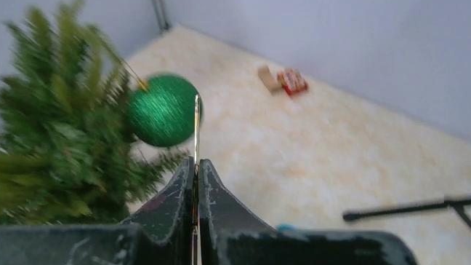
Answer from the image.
When handing tools across in bottom-to-top image order, which of the green glitter ball or the tree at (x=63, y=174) passes over first? Answer: The tree.
Would pulling the green glitter ball toward the tree mean dragging it to the left in the image? Answer: Yes.
Viewed from the camera, which direction does the green glitter ball move if it trades places with the tree: right or left? Answer: Left.
